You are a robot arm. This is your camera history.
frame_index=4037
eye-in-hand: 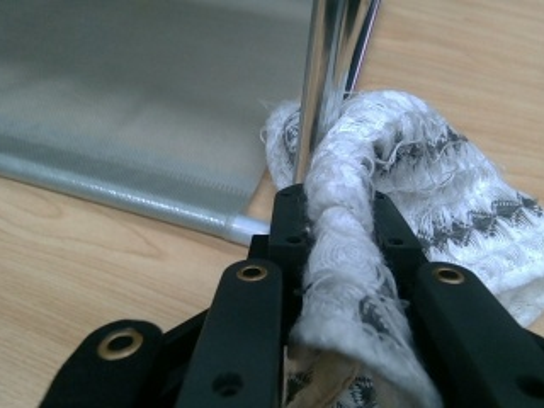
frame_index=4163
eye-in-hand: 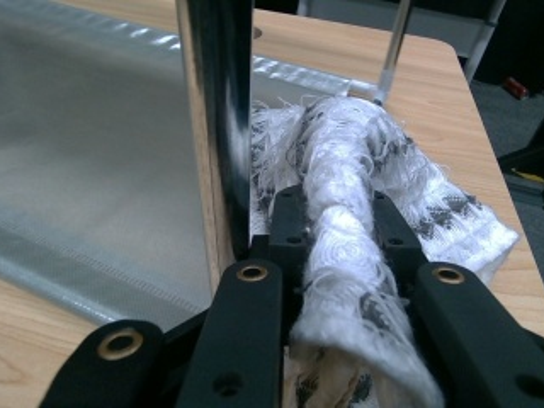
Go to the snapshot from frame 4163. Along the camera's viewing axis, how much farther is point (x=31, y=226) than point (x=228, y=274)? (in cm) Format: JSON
{"answer_cm": 12.7}
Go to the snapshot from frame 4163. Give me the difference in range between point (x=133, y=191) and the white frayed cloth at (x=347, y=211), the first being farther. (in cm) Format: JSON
{"answer_cm": 13.6}
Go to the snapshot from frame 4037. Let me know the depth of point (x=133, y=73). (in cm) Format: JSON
{"answer_cm": 22.8}
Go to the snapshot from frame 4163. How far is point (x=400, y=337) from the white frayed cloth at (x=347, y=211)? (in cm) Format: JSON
{"answer_cm": 3.2}
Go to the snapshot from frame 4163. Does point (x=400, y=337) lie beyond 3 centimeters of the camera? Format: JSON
{"answer": true}
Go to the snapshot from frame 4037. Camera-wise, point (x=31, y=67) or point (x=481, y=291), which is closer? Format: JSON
{"answer": "point (x=481, y=291)"}
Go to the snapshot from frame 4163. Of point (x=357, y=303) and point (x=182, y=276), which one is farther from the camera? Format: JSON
{"answer": "point (x=182, y=276)"}
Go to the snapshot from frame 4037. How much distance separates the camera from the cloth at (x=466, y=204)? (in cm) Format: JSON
{"answer_cm": 13.7}
